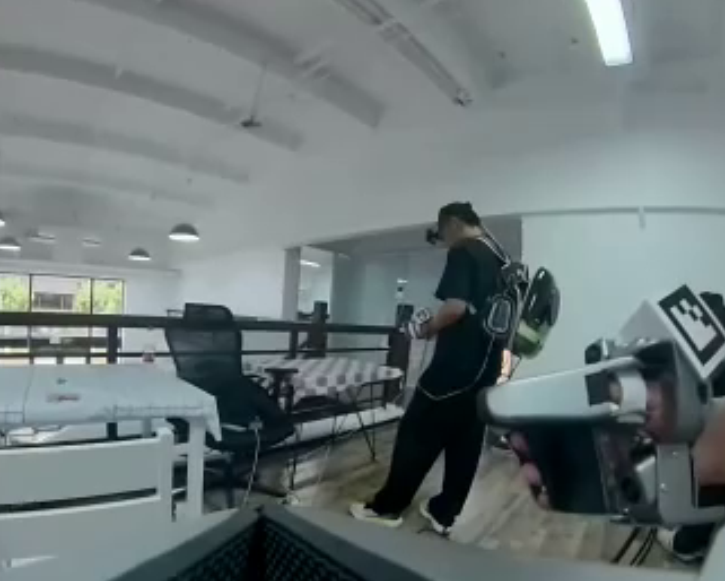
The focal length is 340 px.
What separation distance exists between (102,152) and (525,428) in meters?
6.020

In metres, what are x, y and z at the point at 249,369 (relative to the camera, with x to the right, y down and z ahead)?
(-0.710, 0.507, 2.071)

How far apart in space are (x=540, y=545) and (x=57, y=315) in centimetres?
289.8

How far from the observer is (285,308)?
5.411m

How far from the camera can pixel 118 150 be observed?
4.089m

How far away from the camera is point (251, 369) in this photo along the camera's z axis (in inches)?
81.17

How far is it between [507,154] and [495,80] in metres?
0.730

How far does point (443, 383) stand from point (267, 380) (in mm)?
1000

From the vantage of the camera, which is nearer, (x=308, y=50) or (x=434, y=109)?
(x=308, y=50)

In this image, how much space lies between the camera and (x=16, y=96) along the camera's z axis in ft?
8.422

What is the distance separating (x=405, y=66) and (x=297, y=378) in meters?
3.303

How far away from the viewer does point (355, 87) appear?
379.1 centimetres

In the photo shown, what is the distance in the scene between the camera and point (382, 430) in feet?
10.936

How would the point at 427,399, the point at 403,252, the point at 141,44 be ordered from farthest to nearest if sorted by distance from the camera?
the point at 403,252
the point at 141,44
the point at 427,399

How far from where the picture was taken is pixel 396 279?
585.9 cm

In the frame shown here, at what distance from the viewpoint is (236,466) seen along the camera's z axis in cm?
160.1

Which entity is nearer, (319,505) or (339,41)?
(319,505)

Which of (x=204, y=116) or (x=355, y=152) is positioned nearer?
(x=204, y=116)

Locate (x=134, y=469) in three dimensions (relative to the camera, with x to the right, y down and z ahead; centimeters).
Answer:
(-38.2, 31.1, 44.8)

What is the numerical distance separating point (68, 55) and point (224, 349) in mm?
3746

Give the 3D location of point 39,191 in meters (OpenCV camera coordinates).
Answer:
(-5.439, -2.076, 4.238)

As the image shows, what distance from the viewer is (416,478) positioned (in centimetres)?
167.6

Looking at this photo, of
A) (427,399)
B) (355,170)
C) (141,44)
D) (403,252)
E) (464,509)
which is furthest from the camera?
(403,252)
